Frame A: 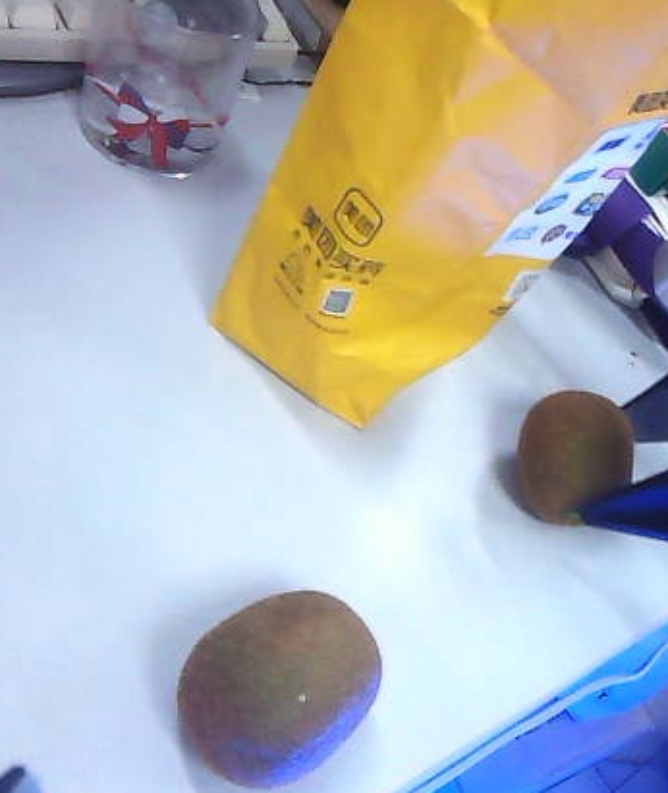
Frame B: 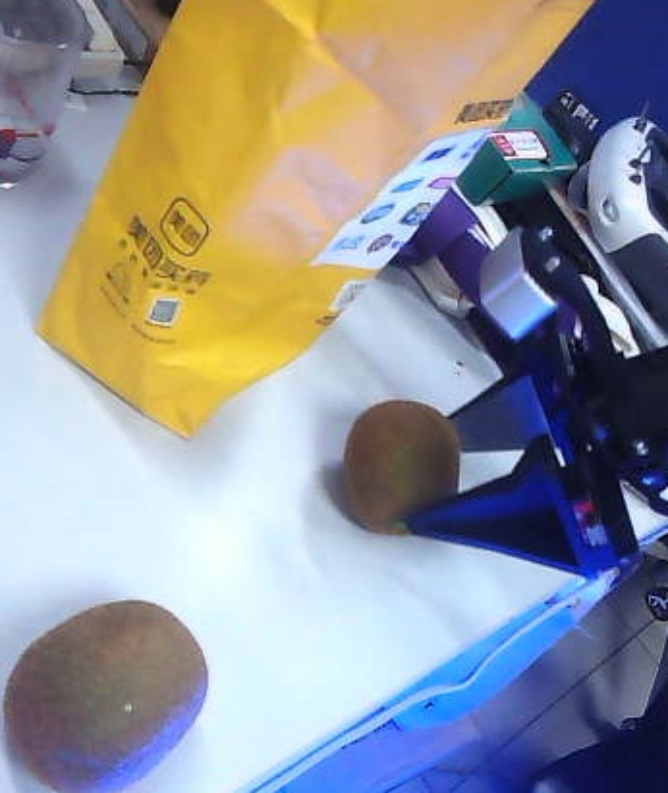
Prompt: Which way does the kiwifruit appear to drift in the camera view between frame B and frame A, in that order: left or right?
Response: Right.

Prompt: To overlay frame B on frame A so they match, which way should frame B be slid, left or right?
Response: Right.

